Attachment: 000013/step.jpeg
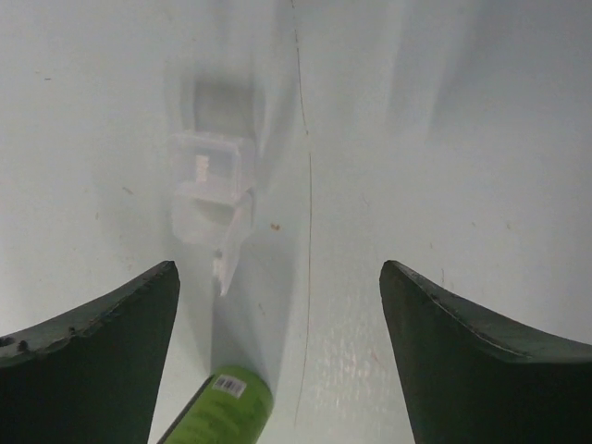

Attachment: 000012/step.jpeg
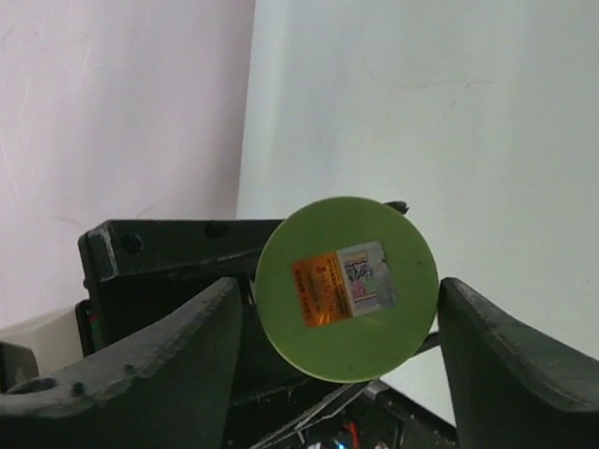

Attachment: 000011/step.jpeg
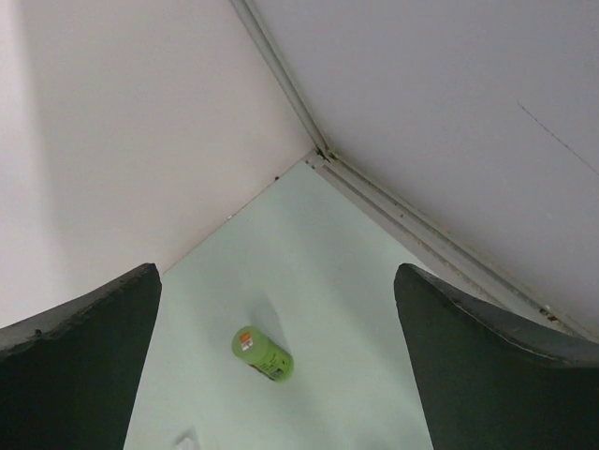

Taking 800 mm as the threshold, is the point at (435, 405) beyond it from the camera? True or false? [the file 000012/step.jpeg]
False

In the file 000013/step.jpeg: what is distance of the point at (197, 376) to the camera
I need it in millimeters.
About 284 mm from the camera.

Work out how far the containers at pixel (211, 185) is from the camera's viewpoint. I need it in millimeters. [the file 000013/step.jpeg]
Roughly 194 mm from the viewpoint.

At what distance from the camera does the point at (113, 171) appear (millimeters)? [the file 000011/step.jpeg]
About 790 mm from the camera.

